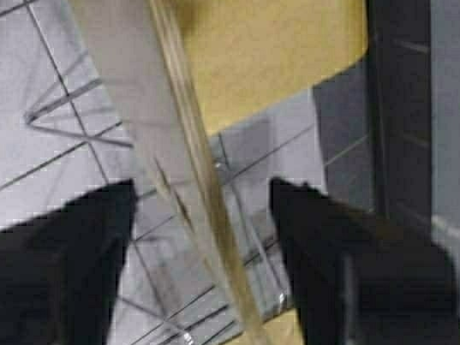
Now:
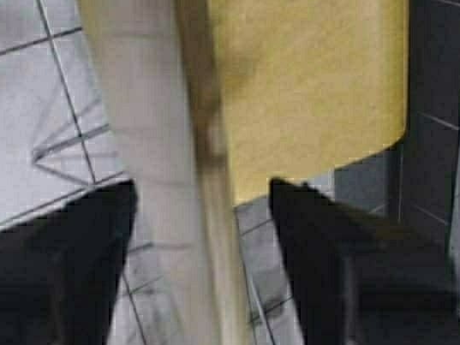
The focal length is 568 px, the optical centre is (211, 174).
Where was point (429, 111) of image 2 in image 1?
[400, 37]
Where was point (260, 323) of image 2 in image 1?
[261, 260]
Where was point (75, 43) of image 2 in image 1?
[51, 5]
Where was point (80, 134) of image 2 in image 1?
[67, 94]
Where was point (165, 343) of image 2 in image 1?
[174, 286]
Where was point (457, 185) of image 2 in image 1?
[433, 105]
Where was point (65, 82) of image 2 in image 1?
[46, 44]
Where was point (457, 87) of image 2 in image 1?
[423, 10]
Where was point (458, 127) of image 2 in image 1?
[429, 49]
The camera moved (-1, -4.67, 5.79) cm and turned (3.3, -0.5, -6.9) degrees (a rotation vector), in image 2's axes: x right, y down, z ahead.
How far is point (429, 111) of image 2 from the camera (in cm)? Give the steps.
Match in image 1: (400, 37)
Lens distortion: small
Corrected for the turn = (400, 37) rotated by (-3.3, 0.5, 6.9) degrees = (416, 94)
Parallax in y = 94 - 111 = -17 px
Pixels from centre = 94 - 174 = -80 px
Depth = (focal length · move down - pixels from centre · move ahead) / parallax = (568 · (-4.67) - (-80) · 5.79) / (-17) = (-2652.56 - (-463.2)) / (-17) = -2189.36 / (-17) = 128.8 cm
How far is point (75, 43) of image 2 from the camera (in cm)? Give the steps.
Match in image 1: (51, 5)
Lens distortion: small
Corrected for the turn = (51, 5) rotated by (-3.3, 0.5, 6.9) degrees = (78, 23)
Parallax in y = 23 - 43 = -20 px
Pixels from centre = 23 - 174 = -151 px
Depth = (focal length · move down - pixels from centre · move ahead) / parallax = (568 · (-4.67) - (-151) · 5.79) / (-20) = (-2652.56 - (-874.29)) / (-20) = -1778.27 / (-20) = 88.9 cm
